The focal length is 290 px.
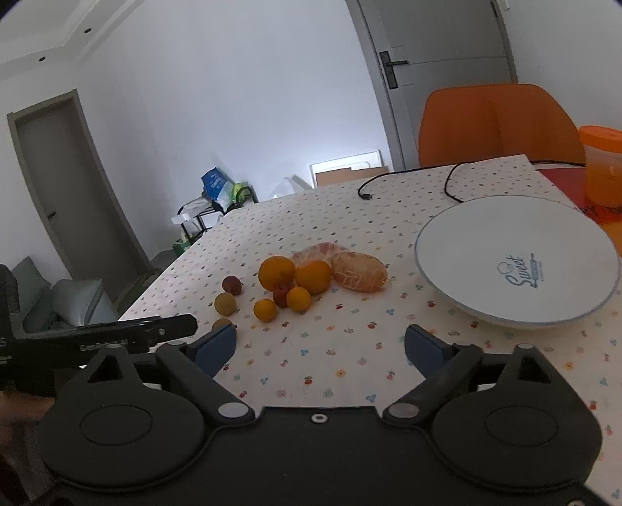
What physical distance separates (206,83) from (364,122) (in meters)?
1.118

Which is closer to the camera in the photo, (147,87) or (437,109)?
(437,109)

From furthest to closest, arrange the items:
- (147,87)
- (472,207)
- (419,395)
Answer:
(147,87) → (472,207) → (419,395)

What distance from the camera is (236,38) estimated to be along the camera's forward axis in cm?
141.1

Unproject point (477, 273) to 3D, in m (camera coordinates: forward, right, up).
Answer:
(0.248, 0.150, -0.014)

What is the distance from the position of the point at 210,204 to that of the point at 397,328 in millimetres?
2017

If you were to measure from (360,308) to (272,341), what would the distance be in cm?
8.8

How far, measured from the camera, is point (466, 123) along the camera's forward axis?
61.7 cm

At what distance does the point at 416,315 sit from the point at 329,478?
0.216m

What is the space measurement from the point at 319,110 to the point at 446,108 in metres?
1.157

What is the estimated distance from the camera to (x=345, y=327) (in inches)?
9.96

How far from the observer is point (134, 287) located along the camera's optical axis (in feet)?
7.585

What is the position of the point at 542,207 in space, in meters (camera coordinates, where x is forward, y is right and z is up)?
(0.255, 0.252, 0.058)

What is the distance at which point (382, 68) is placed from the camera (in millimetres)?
1359

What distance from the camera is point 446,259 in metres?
0.262

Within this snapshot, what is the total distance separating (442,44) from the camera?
1.179 metres

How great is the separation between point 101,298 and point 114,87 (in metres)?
1.855

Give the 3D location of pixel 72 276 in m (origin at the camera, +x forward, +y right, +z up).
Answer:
(1.774, -2.071, -0.151)

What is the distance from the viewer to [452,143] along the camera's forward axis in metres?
0.627

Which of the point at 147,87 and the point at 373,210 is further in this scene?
the point at 147,87

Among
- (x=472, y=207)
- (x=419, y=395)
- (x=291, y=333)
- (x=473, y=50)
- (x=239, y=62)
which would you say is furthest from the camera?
(x=239, y=62)

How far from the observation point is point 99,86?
172.4cm

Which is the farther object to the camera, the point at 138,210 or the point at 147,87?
the point at 138,210
